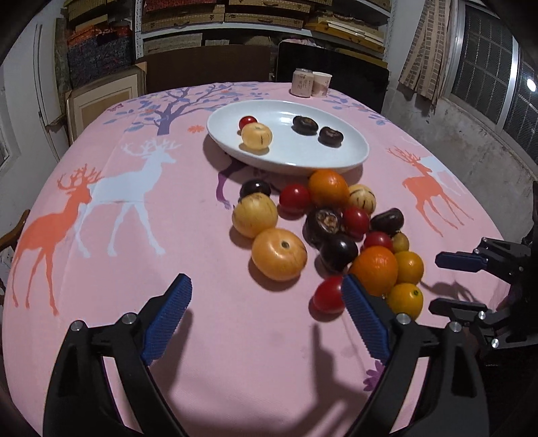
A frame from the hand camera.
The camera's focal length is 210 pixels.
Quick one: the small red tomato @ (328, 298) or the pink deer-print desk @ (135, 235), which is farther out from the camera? Farther: the pink deer-print desk
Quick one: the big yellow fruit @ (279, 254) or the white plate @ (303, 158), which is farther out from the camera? Farther: the white plate
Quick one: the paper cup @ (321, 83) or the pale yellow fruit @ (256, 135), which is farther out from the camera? Farther: the paper cup
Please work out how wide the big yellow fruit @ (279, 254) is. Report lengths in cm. Probably around 4.3 centimetres.
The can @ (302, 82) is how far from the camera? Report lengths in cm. The depth is 51.5 centimetres.
